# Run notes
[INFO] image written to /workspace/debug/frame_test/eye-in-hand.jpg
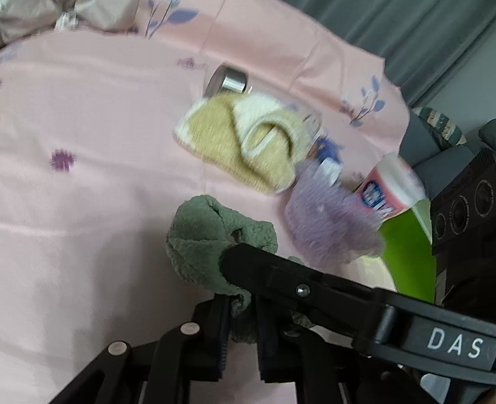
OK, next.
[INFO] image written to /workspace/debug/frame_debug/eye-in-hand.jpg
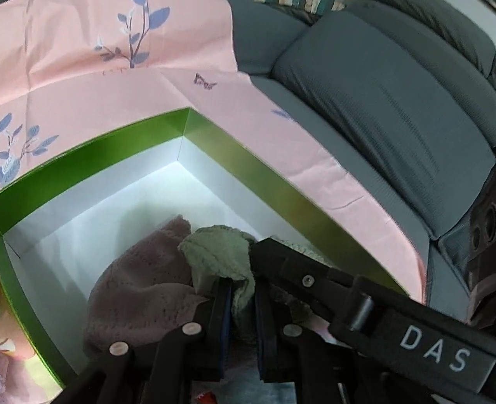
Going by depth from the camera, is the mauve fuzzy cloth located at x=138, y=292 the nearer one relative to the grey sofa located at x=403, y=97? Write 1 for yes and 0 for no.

1

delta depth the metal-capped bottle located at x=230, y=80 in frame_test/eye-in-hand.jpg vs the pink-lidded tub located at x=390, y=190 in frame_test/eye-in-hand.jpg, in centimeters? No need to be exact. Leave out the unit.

3

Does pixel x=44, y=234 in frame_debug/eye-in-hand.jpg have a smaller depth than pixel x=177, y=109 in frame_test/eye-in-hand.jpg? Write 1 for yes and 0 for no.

1

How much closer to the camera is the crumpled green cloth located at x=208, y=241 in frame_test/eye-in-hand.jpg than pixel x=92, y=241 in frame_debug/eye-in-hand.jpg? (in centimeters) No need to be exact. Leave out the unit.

6

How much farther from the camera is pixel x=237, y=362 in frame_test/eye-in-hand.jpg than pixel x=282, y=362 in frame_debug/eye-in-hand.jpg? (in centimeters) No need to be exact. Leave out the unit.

6

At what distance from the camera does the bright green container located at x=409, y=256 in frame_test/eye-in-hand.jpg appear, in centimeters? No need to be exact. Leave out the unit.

24

